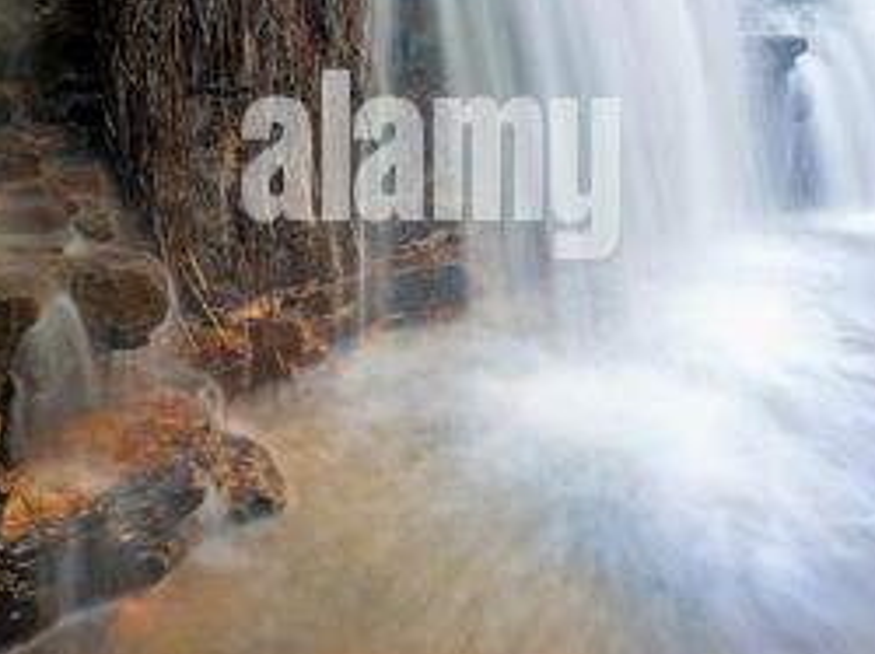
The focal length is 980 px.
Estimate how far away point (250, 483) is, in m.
3.086
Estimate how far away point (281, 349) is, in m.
3.865
